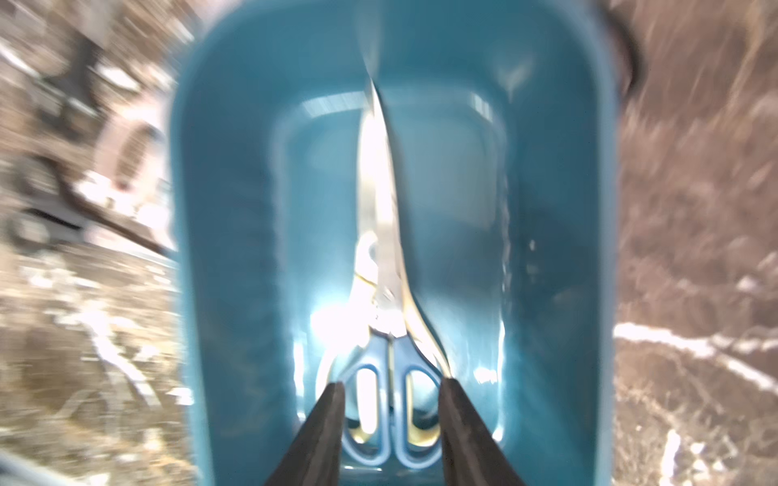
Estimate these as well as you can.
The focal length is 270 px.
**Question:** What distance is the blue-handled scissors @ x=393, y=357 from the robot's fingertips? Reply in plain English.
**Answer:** The blue-handled scissors @ x=393, y=357 sits 77 mm from the gripper's fingertips.

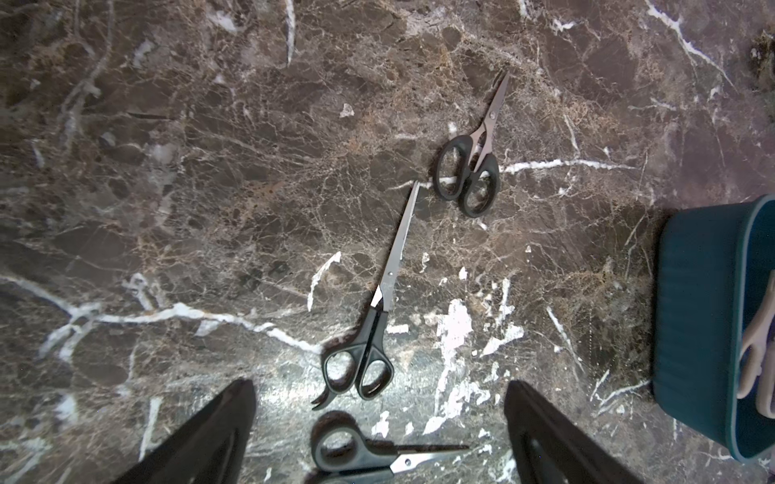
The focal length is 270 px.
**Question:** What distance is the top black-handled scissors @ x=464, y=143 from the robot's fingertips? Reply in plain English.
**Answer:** The top black-handled scissors @ x=464, y=143 sits 179 mm from the gripper's fingertips.

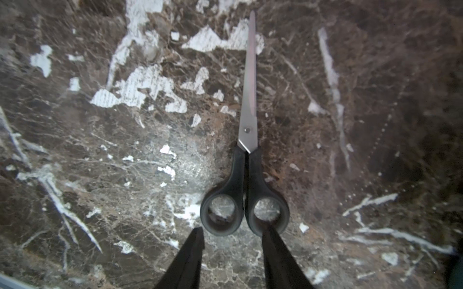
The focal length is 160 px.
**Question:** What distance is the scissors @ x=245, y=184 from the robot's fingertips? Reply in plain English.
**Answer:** The scissors @ x=245, y=184 sits 34 mm from the gripper's fingertips.

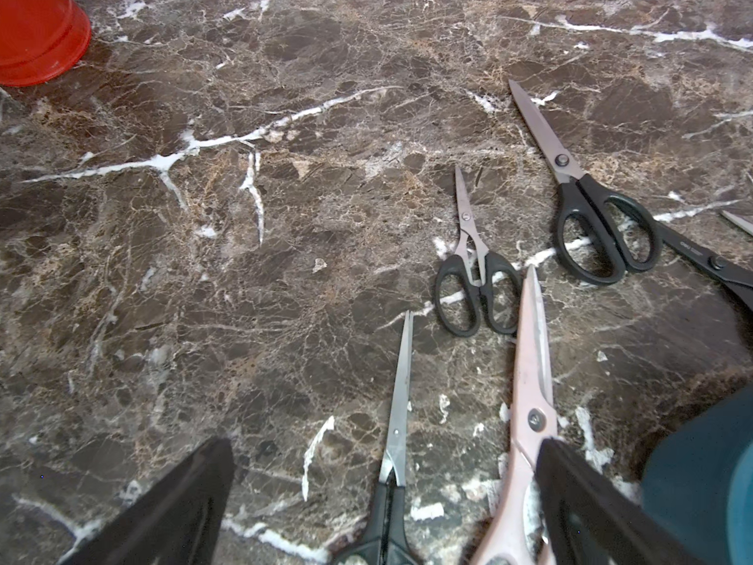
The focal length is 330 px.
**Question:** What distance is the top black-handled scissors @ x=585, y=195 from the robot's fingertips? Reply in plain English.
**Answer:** The top black-handled scissors @ x=585, y=195 sits 222 mm from the gripper's fingertips.

